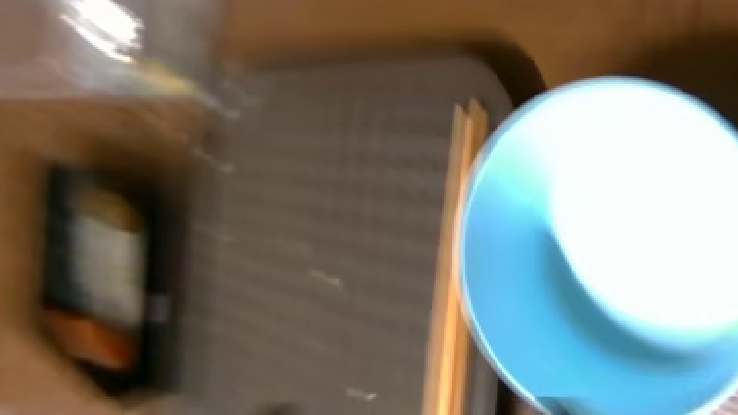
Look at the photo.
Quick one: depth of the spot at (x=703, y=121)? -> About 8.5 in.
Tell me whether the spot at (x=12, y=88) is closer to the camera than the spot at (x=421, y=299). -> No.
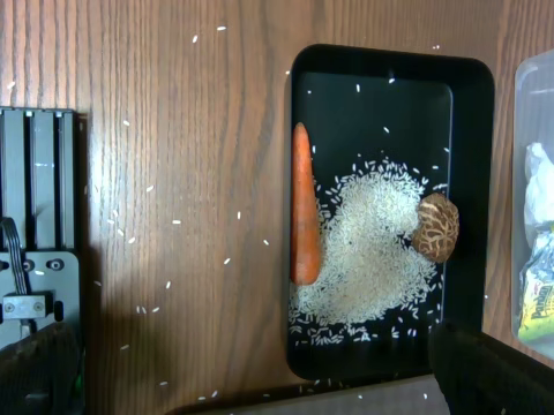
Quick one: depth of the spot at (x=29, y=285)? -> About 10.1 in.
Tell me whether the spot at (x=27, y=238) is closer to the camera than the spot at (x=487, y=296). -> Yes.
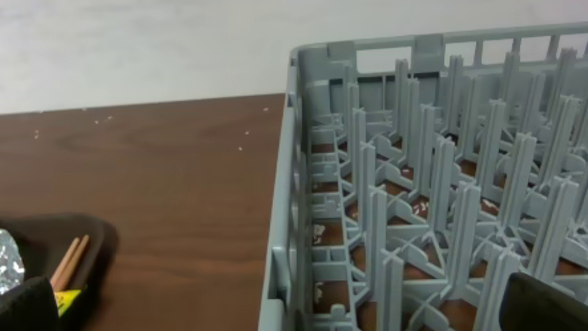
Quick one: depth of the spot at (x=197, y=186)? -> About 17.0 in.
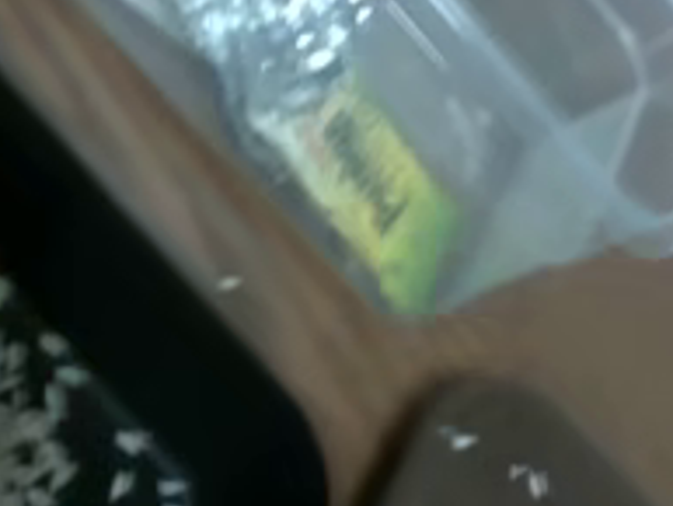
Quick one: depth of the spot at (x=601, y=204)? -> About 11.0 in.
